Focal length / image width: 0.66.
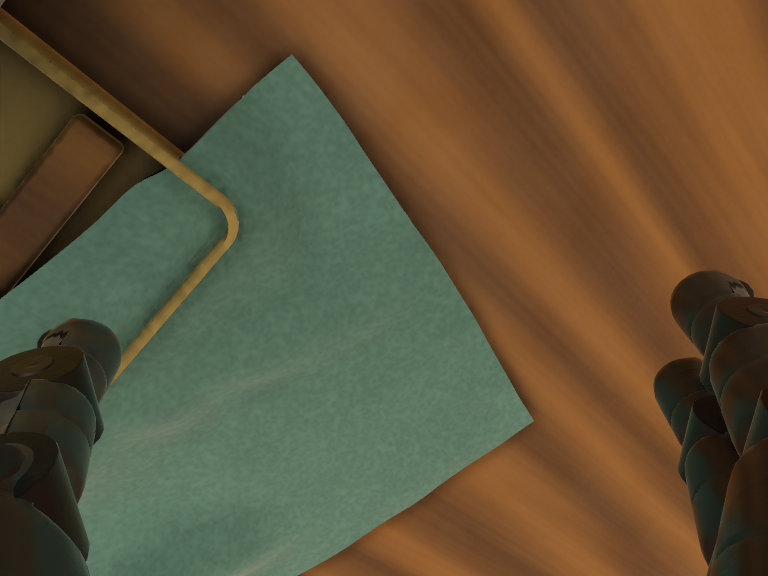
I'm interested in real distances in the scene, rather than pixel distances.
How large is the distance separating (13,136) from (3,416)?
0.362 ft

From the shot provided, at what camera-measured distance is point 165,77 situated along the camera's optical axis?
0.17m

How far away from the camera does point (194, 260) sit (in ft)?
0.56

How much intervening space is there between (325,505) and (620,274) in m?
0.18

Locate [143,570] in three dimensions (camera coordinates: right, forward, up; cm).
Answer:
(-10.2, 21.9, -12.0)

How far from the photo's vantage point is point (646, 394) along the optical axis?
0.28 m

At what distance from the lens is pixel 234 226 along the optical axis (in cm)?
16.4

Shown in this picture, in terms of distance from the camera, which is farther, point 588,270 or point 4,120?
point 588,270

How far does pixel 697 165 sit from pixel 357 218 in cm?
15.6

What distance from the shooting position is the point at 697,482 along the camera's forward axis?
9.5 cm

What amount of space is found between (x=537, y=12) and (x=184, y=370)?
0.18m

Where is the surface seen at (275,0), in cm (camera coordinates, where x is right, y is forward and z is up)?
(-3.5, 16.8, 9.4)

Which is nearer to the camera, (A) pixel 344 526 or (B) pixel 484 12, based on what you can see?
(B) pixel 484 12

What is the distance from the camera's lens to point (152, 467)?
0.21 m

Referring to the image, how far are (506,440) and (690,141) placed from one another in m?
0.16

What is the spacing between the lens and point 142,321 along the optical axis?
0.18 meters

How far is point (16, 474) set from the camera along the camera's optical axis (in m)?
0.07

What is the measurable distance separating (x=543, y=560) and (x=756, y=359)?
269mm

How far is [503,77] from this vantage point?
19.5 cm

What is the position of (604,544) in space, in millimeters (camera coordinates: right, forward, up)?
(133, 312, -155)

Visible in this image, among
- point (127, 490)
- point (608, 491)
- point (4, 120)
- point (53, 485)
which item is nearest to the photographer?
point (53, 485)

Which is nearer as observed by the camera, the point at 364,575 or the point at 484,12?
the point at 484,12

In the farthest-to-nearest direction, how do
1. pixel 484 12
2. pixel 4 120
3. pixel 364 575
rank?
pixel 364 575 → pixel 484 12 → pixel 4 120
